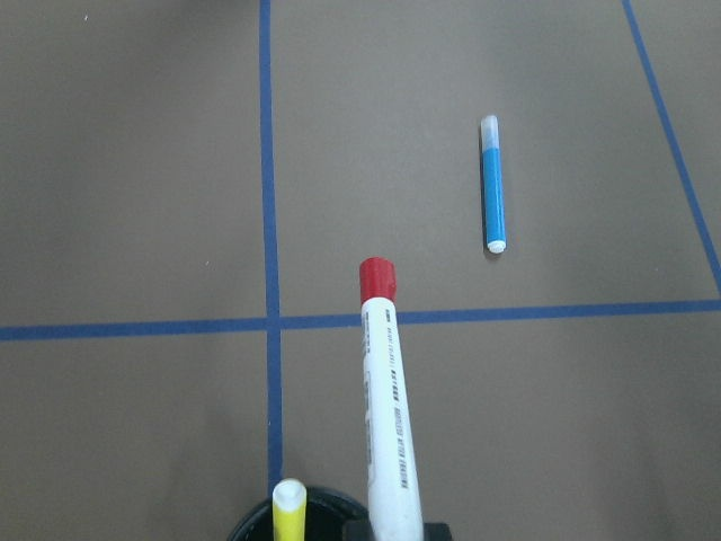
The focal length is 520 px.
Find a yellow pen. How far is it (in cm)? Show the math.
Position in the image: (288, 493)
Opposite edges: (273, 509), (304, 509)
Apparent size = 304 - 273 = 31 px
Physical size ≈ 1.5 cm
Depth = focal length * physical size / apparent size = 520 * 1.5 / 31 = 25.2 cm
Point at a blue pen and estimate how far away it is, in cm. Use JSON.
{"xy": [489, 124], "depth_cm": 48.3}
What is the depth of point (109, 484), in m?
0.341
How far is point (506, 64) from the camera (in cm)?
52.8
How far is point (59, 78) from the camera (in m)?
0.450
